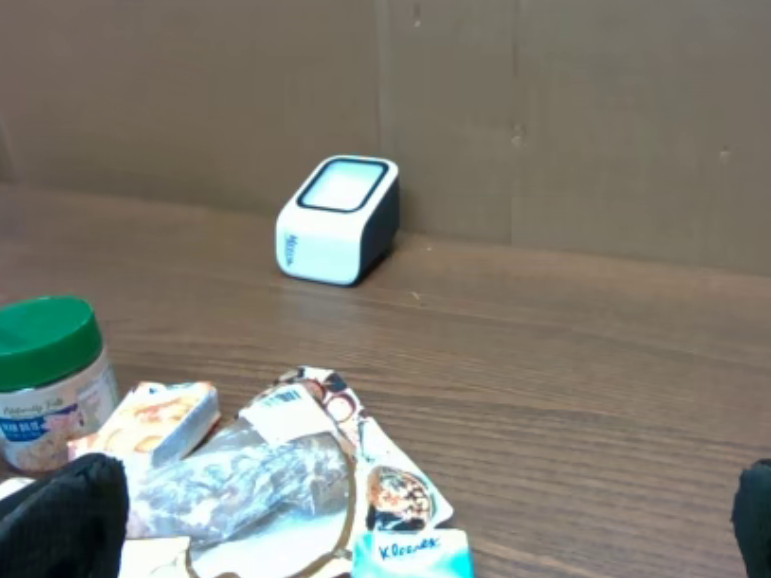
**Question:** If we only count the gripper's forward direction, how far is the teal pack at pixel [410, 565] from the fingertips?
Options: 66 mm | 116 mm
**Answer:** 116 mm

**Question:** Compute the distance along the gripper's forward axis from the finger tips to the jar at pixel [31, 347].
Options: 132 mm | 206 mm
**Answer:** 206 mm

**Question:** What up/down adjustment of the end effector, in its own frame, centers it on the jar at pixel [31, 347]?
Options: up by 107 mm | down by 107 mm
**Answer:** down by 107 mm

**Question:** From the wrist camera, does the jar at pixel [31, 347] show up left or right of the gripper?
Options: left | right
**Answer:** left

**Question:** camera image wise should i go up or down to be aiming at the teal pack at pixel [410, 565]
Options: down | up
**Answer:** down

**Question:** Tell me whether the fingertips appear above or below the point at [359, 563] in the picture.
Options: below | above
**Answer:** above

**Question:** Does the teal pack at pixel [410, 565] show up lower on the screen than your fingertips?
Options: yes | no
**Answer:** yes

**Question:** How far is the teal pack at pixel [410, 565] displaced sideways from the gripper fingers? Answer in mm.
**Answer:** Left by 16 mm.

